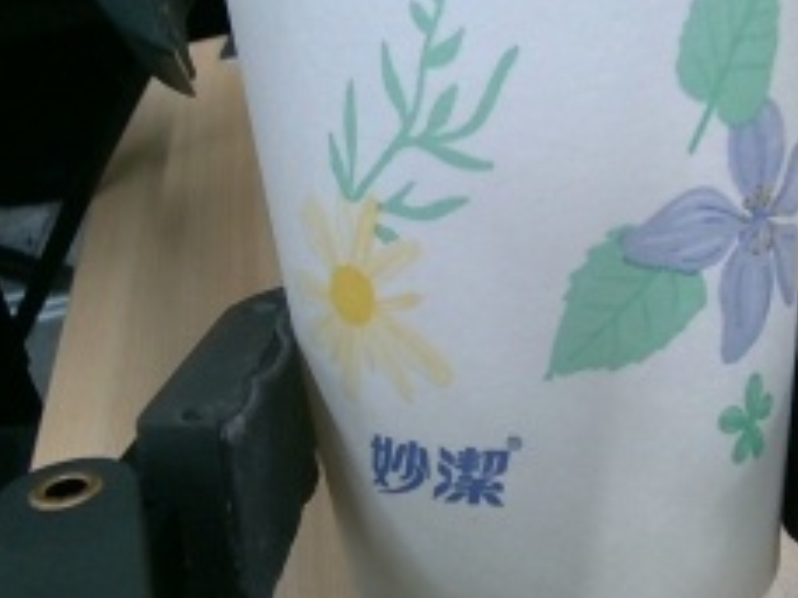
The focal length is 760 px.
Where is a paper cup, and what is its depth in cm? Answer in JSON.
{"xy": [526, 47], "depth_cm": 5.6}
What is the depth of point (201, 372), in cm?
7.3
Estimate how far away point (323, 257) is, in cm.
6.7
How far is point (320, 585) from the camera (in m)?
0.215
